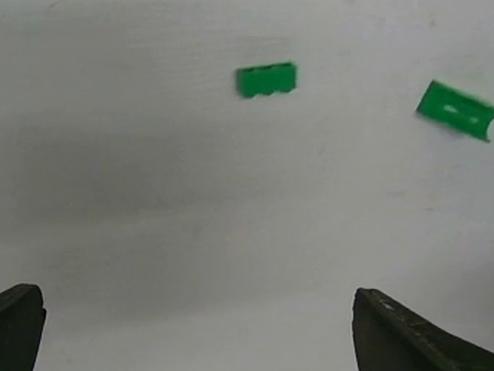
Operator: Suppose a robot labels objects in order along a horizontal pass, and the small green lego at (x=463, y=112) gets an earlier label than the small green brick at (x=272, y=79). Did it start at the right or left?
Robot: right
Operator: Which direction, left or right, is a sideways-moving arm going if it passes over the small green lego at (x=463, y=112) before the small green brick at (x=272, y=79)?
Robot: left
